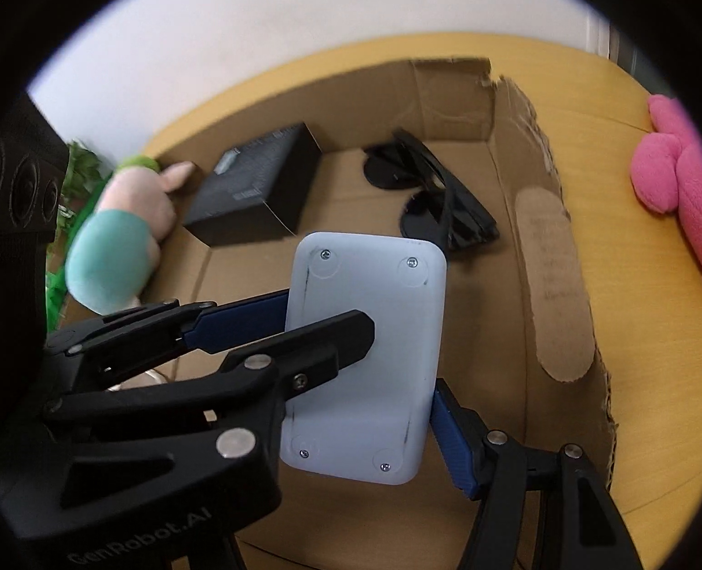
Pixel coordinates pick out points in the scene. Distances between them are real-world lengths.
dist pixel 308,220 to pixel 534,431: 0.208 metres
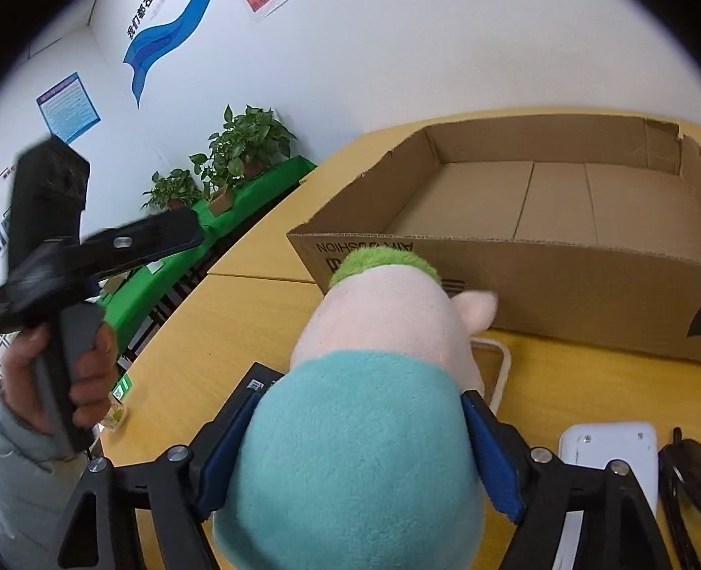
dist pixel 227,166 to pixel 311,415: 1.316 metres
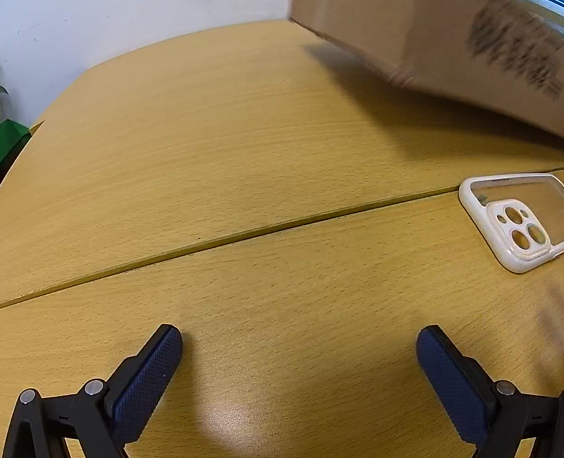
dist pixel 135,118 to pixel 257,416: 0.300 metres
